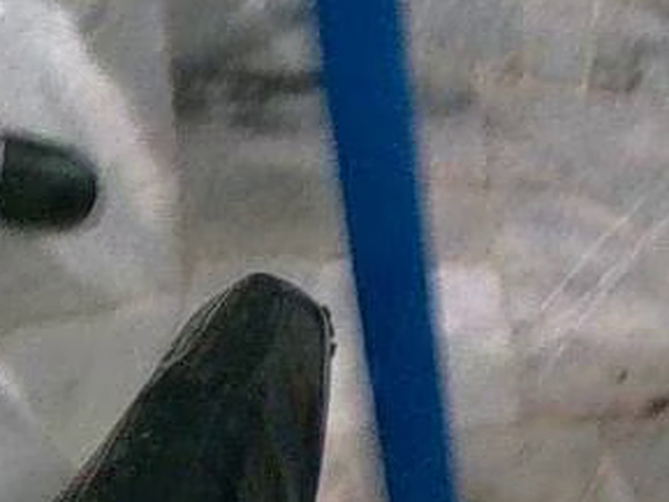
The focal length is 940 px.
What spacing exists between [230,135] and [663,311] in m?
0.414

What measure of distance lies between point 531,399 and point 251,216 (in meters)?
0.292

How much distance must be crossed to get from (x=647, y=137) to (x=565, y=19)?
0.421 ft

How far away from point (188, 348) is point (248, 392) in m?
0.011

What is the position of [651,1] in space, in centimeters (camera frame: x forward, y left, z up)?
(82.4, -28.4, 22.6)

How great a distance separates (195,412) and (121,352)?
28.74 inches

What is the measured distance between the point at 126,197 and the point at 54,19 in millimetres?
143

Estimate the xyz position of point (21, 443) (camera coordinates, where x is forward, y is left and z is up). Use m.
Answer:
(0.779, 0.241, -0.151)

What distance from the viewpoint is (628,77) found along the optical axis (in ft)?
2.701

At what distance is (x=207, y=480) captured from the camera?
6.6cm

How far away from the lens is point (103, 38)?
0.768m

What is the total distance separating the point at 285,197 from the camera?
792mm

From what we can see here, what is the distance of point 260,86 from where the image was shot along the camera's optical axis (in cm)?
78.5

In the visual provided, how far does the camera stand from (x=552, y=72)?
816 millimetres

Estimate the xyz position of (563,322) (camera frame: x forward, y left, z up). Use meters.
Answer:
(0.826, -0.204, -0.064)

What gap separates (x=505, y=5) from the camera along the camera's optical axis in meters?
0.810

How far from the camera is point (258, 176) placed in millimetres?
787

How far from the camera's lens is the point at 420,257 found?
0.112 meters
